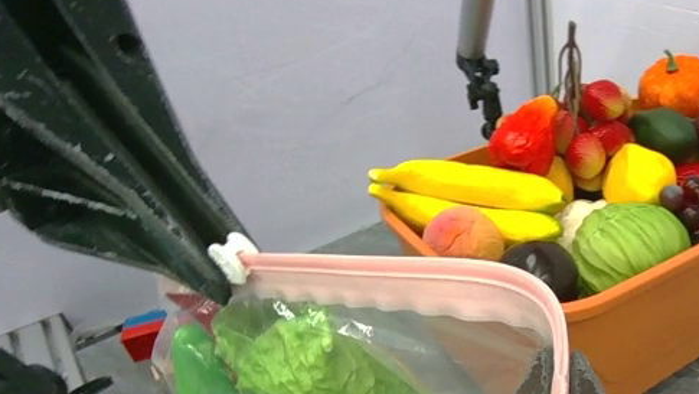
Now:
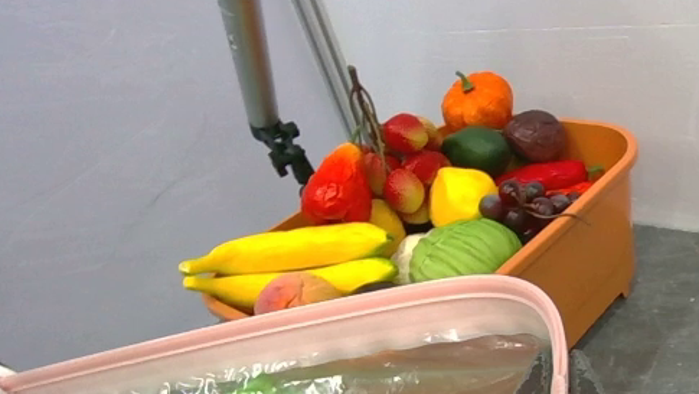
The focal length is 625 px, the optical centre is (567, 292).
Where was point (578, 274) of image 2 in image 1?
out of view
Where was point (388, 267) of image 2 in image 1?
[554, 227]
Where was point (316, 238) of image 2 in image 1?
[494, 180]
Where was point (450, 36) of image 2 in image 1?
[663, 10]
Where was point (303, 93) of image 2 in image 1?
[507, 31]
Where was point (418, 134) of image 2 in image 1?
[616, 105]
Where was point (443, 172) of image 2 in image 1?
[628, 147]
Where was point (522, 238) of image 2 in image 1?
[693, 238]
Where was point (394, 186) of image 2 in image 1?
[578, 149]
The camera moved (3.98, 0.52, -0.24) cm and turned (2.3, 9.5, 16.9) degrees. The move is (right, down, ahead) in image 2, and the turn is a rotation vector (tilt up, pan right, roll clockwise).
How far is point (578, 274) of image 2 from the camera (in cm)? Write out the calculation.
Match in image 1: out of view, so can't triangulate
Depth by eye: about 55.6 cm
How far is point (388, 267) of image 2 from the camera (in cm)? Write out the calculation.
Match in image 1: (554, 227)
Lens distortion: small
Without the rotation = (554, 227) rotated by (-2.3, -9.5, -16.9) degrees = (436, 273)
Parallax in x = 436 - 388 = 48 px
Pixels from centre = 436 - 567 = -131 px
Depth = (focal length * move right - pixels from centre * move ahead) / parallax = (625 * 3.98 - (-131) * (-0.24)) / 48 = (2487.5 - 31.44) / 48 = 2456.06 / 48 = 51.2 cm
